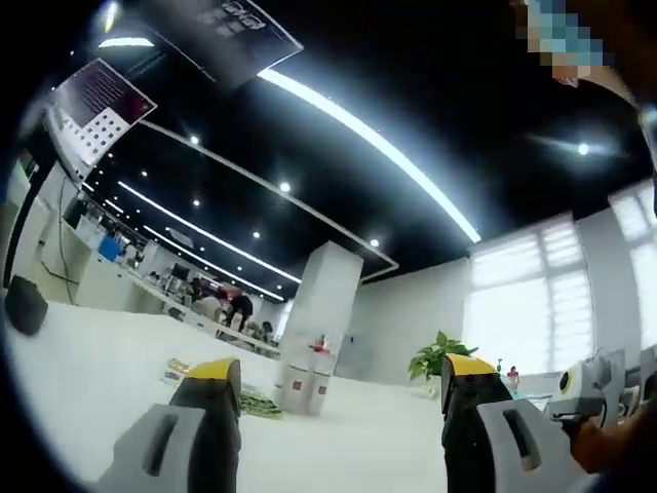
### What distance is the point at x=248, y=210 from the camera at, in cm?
328.2 centimetres

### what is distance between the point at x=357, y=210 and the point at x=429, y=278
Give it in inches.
57.0 inches

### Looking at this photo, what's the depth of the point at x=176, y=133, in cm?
206.4 centimetres

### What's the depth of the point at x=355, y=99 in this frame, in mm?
1510 millimetres

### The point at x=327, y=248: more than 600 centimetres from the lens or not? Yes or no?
no

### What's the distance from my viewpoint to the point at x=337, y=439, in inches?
8.4 inches

